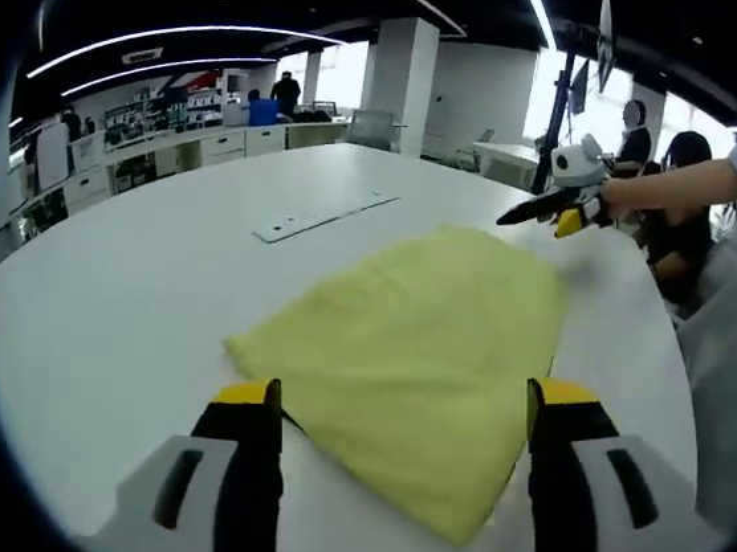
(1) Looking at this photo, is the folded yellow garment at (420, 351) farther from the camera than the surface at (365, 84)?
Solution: No
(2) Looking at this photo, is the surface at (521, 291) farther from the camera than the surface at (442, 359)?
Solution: Yes
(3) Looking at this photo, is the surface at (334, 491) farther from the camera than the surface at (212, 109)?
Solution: No
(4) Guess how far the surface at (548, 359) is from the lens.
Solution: 21.2 centimetres
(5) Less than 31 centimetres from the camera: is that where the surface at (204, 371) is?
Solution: Yes
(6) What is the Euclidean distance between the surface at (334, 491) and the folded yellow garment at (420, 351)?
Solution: 13.4 centimetres
